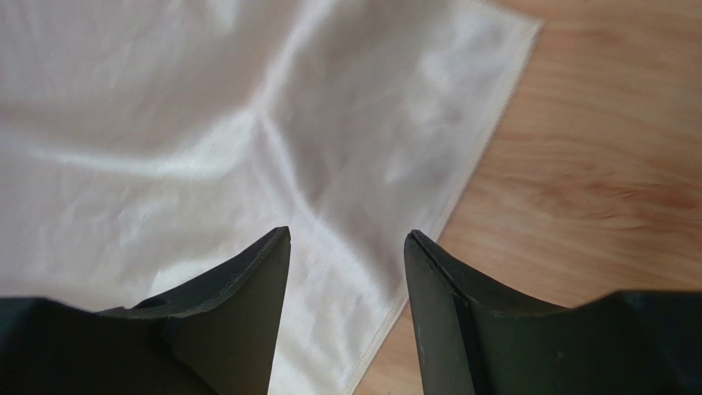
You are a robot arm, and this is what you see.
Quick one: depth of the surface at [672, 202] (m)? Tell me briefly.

The surface at [672, 202] is at a depth of 0.194m.

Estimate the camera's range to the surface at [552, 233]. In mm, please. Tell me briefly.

Along the camera's viewing axis, the surface at [552, 233] is 211mm out.

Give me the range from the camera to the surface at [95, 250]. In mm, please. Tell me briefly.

Looking through the camera, the surface at [95, 250] is about 294mm away.

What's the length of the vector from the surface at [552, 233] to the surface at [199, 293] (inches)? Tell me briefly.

The surface at [199, 293] lies at a distance from the surface at [552, 233] of about 8.0in.

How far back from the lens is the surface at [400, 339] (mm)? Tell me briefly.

The distance from the camera to the surface at [400, 339] is 243mm.

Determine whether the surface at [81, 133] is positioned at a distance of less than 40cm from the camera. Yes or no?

yes

